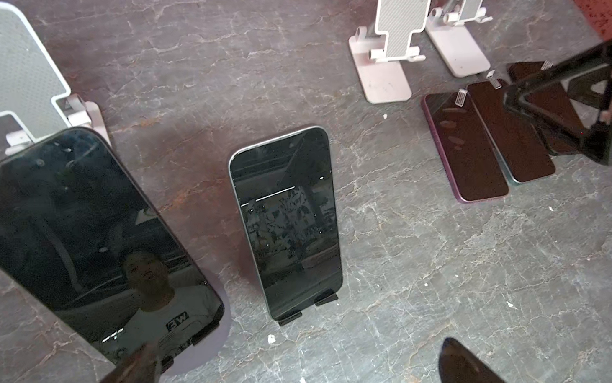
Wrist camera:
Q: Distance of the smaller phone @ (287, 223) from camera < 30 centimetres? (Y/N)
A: Y.
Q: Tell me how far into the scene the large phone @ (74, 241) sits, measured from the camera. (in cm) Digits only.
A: 14.6
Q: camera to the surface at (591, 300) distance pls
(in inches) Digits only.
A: 12.8
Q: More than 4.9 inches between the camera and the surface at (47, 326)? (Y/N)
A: Y.
